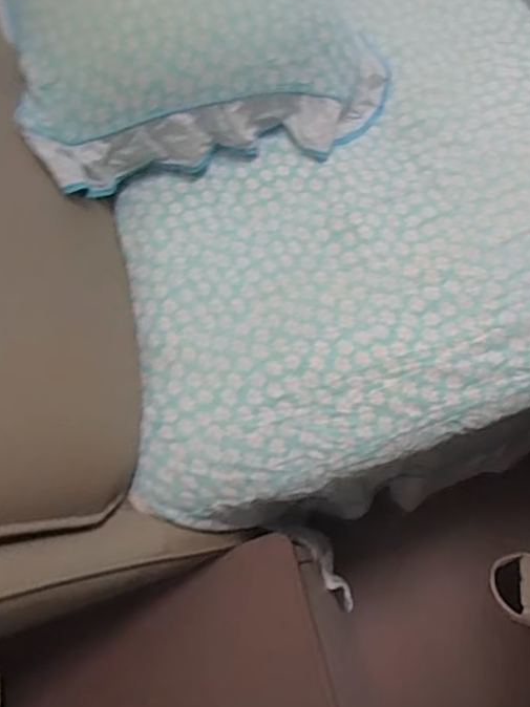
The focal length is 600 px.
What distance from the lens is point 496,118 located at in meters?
0.66

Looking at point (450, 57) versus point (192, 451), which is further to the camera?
point (450, 57)

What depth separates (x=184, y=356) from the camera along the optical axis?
66.1 centimetres

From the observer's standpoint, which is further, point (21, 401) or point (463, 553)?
point (463, 553)

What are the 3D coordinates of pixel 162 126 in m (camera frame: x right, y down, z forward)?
(-0.114, -0.255, 0.664)

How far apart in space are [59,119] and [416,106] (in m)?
0.41

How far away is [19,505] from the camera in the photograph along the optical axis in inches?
21.85

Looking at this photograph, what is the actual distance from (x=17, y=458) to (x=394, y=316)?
1.219 feet

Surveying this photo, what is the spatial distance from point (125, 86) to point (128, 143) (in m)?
0.06

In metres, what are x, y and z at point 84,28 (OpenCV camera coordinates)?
(-0.190, -0.345, 0.629)

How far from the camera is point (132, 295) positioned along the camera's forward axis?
2.293 ft

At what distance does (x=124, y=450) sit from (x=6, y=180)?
305 mm

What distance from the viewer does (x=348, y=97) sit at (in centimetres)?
68.5

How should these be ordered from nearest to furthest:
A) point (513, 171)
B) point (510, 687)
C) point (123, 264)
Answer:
point (513, 171) < point (123, 264) < point (510, 687)

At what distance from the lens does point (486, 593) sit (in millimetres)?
1045

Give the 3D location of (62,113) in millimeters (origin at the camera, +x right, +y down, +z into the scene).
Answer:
(-214, -258, 649)

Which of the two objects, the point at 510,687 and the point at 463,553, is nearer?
the point at 510,687

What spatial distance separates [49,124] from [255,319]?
0.971 ft

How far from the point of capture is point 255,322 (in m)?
0.65

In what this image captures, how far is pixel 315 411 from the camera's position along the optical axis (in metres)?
0.62

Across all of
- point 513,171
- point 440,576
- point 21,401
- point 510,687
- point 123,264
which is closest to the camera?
point 21,401

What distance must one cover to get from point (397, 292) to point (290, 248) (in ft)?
0.43

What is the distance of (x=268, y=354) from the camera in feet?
2.08
